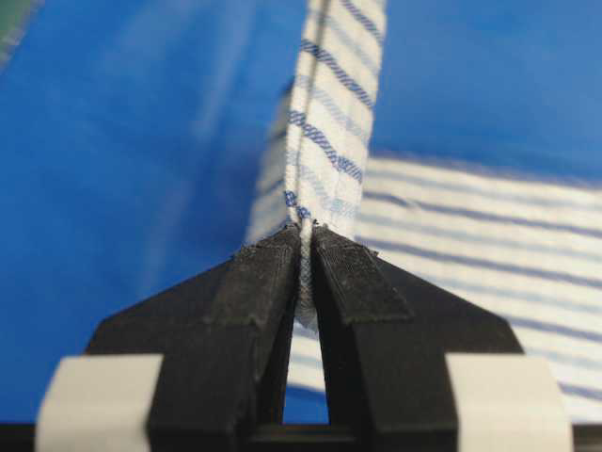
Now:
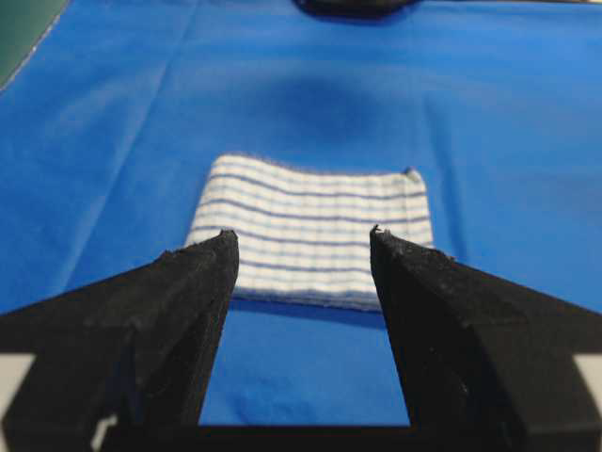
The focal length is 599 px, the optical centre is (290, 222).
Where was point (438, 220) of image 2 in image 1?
out of view
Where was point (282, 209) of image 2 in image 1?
[462, 235]
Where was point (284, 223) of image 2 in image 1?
[466, 266]
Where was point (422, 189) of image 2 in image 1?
out of view
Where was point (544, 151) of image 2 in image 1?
out of view
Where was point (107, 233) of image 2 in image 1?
[194, 255]
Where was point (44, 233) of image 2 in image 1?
[106, 249]
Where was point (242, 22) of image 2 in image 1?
out of view
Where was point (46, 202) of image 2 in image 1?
[107, 190]
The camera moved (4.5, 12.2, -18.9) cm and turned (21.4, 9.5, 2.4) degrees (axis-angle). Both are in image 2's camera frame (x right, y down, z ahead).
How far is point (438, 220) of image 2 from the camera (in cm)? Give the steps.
Same point in image 1: out of view, so can't triangulate
Depth ~ 47.2 cm
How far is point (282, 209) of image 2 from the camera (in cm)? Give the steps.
Same point in image 1: (462, 235)
Lens distortion: small
Without the rotation = (462, 235) rotated by (-21.4, -9.5, -2.4) degrees = (372, 462)
Disparity in y = 462 - 209 = 253 px
Pixels from centre = 462 - 222 = 240 px
Depth = (focal length * move down - pixels from centre * move ahead) / disparity = (599 * 12.2 - 240 * (-18.9)) / 253 = (7307.8 - (-4536)) / 253 = 11843.8 / 253 = 46.8 cm
